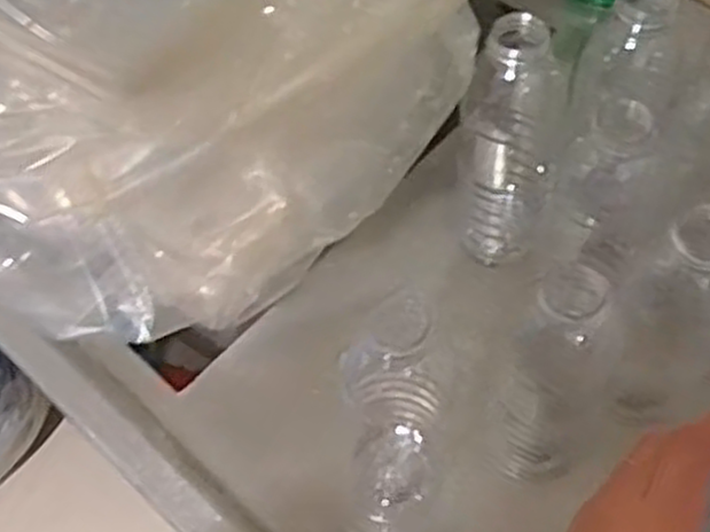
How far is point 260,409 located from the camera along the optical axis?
575 mm

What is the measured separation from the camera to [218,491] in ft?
1.80

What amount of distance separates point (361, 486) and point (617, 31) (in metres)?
0.31

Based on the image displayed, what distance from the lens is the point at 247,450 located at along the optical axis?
1.855 ft

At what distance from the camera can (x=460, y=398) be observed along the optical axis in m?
0.54

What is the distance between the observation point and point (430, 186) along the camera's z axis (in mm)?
663

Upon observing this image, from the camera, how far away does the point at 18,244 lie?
1.457 feet

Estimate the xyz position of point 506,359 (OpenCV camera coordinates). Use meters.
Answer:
(0.093, 0.056, 0.526)

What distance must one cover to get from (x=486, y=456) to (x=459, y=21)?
26.8cm

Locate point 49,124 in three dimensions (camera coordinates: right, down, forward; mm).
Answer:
(-137, -64, 381)

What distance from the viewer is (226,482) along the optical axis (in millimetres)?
553

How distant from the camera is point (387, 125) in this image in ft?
1.34

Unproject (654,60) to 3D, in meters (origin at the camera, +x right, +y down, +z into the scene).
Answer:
(0.163, -0.113, 0.462)

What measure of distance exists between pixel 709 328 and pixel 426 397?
163 millimetres

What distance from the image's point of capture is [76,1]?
0.35 metres
